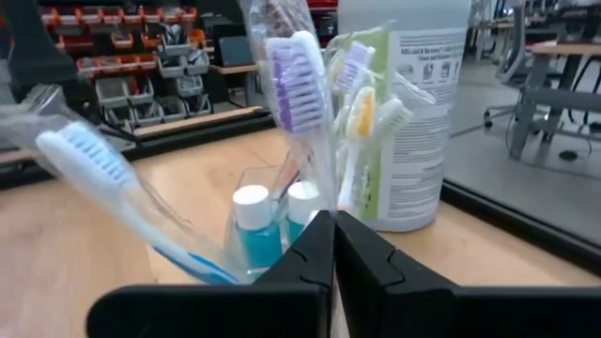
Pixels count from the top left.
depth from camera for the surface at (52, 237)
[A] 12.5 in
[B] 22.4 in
A

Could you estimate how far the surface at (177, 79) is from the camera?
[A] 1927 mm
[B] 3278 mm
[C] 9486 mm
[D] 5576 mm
A

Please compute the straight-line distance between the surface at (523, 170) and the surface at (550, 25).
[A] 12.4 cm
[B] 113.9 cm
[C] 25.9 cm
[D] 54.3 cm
B

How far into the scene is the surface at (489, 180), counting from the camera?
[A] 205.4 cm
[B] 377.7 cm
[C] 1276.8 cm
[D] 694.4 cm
A

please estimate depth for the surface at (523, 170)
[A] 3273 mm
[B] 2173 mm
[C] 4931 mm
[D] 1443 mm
B

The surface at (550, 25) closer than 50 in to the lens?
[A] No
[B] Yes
A

